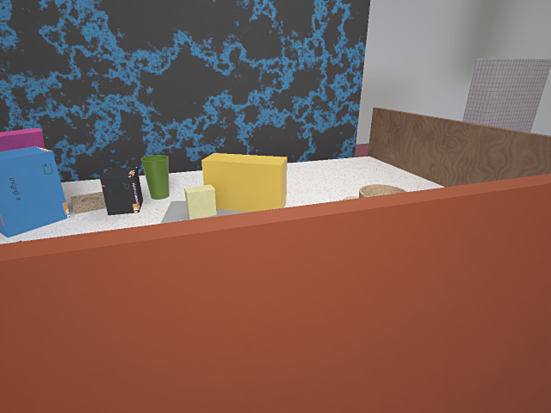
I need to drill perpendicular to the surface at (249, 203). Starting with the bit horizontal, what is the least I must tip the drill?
0 deg
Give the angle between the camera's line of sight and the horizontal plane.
23 deg
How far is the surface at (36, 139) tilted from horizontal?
73 deg
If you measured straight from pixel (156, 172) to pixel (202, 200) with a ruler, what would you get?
7.0 inches
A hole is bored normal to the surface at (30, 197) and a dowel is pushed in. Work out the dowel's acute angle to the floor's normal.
90 deg
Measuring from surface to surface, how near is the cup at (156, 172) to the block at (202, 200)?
5.0 inches
